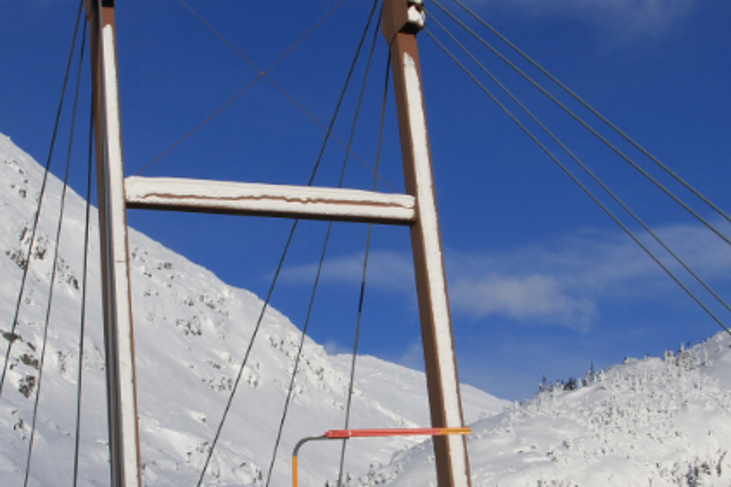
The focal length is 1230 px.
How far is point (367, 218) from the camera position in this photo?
69.3ft

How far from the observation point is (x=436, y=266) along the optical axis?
20888 millimetres

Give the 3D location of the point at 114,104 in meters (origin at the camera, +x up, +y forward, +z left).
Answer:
(2.26, 20.20, 4.07)

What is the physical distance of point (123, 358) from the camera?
18.0 meters

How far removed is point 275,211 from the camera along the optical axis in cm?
2060

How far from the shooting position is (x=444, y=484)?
20.0m

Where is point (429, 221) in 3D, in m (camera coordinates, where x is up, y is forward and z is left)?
(0.37, 21.13, -1.10)

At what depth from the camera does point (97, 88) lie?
20.6 m

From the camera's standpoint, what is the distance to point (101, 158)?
20146mm

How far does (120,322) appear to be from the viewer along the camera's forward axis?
1836 cm

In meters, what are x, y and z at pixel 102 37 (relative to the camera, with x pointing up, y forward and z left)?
(3.42, 20.63, 4.35)

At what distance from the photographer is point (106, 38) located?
20628mm
